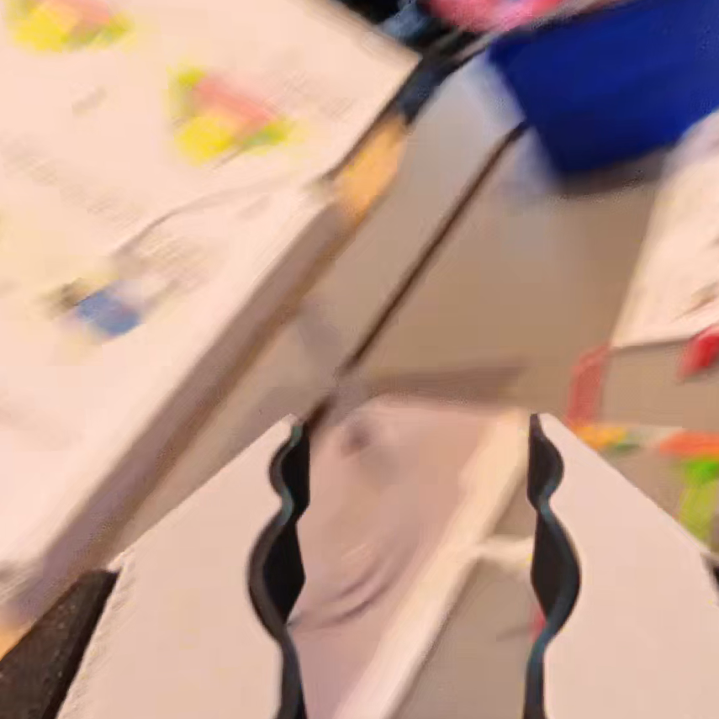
Query: What's the depth of the point at column 77, row 367 in this frame? A rough figure will do.
Result: approx. 28 centimetres
Query: Determine whether the point at column 673, row 486 is positioned farther from the camera than the point at column 620, row 408.
Result: no
Query: The point at column 310, row 249 is how far from the camera? A rough figure will do.
Result: approx. 31 centimetres
Query: Can you tell if the point at column 198, row 341 is more than 59 centimetres away from the camera?
Result: no
Query: Measure the straight-line distance from the point at column 203, row 439 to the point at column 310, row 249. A rough figure will do.
Result: approx. 34 centimetres
Query: I'm trying to tell which is farther from the camera, the point at column 203, row 439 or the point at column 247, row 140.
Result: the point at column 203, row 439
Query: What's the length of the vector from the point at column 620, row 408 to the point at column 673, row 486? A rough figure will do.
Result: approx. 6 centimetres
